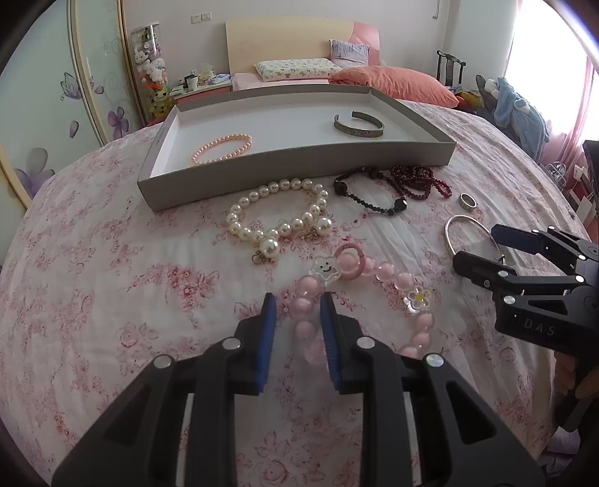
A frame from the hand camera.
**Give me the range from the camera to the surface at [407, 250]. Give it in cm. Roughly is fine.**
15 cm

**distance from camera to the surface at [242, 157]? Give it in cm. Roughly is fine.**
16 cm

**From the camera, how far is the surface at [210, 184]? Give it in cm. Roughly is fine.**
17 cm

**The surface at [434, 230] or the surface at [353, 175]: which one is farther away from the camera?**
The surface at [353, 175]

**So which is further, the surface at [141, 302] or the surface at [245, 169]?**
The surface at [245, 169]

